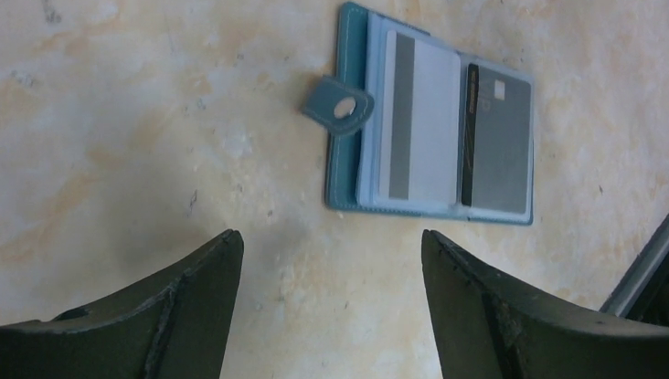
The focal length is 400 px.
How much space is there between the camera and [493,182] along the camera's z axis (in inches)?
9.34

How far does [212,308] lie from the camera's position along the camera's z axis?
4.40 inches

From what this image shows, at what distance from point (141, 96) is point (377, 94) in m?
0.106

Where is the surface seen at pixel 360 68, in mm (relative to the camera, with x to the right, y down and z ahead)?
(13, -59, 194)

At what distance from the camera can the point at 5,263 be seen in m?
0.125

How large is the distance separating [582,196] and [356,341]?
0.237 metres

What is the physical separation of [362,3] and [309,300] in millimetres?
153

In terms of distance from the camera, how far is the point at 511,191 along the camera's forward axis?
0.245 metres

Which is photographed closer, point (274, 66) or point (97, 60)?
point (97, 60)

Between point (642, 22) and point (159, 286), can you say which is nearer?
point (159, 286)

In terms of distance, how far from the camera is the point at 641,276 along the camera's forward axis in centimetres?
36.7

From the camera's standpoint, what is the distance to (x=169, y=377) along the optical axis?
8.3 centimetres

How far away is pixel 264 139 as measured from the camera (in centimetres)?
17.5

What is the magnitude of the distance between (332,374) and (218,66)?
0.494 ft

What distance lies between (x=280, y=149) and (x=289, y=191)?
0.064 feet

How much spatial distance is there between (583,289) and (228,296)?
30.3cm

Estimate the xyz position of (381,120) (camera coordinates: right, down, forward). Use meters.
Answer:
(0.023, -0.034, 0.195)

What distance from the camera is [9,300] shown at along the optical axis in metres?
0.125

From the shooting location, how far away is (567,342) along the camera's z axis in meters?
0.057

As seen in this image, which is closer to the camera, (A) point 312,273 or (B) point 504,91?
(A) point 312,273

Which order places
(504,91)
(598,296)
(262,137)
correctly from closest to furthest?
1. (262,137)
2. (504,91)
3. (598,296)

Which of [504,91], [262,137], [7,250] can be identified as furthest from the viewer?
[504,91]

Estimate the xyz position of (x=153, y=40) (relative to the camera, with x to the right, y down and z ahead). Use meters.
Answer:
(-0.070, -0.058, 0.151)
